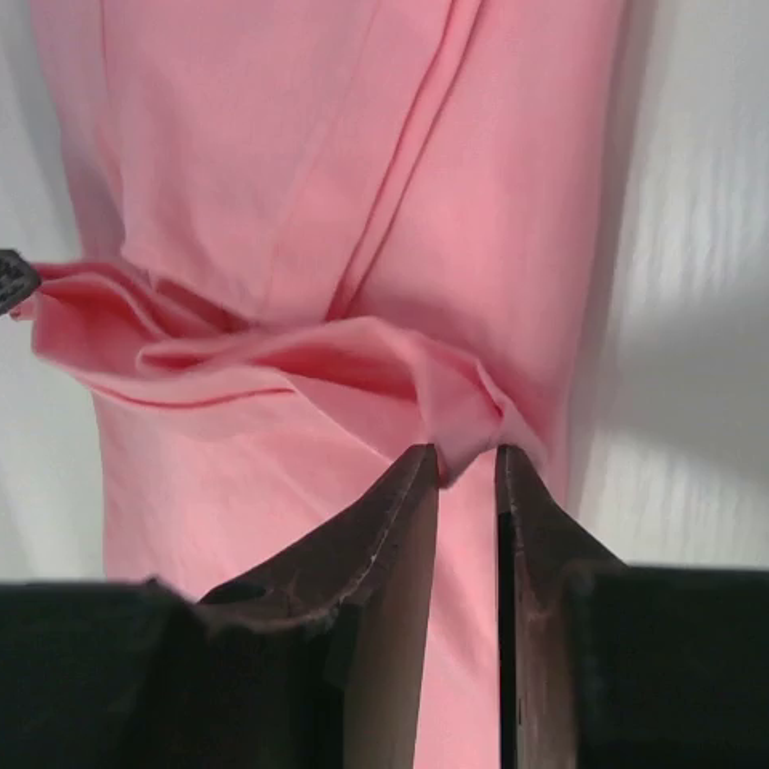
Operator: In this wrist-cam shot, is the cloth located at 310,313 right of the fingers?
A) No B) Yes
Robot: A
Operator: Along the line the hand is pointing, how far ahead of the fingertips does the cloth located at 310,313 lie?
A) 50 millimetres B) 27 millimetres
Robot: A
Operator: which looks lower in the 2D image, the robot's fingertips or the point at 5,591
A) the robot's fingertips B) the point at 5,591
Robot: B
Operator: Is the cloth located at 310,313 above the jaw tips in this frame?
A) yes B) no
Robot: A
